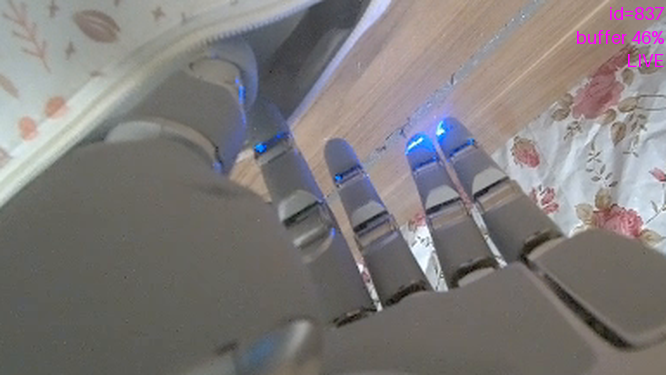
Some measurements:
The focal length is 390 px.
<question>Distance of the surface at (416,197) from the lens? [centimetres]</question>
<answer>approximately 52.4 cm</answer>
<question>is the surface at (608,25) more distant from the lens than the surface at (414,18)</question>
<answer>yes</answer>
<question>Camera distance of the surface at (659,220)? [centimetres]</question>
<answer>approximately 37.3 cm</answer>
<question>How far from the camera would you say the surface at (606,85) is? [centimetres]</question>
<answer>approximately 42.5 cm</answer>
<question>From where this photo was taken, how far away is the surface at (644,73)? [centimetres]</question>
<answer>approximately 39.7 cm</answer>
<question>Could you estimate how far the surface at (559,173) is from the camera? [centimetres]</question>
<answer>approximately 45.6 cm</answer>
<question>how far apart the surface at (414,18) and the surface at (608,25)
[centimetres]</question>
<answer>approximately 26.2 cm</answer>
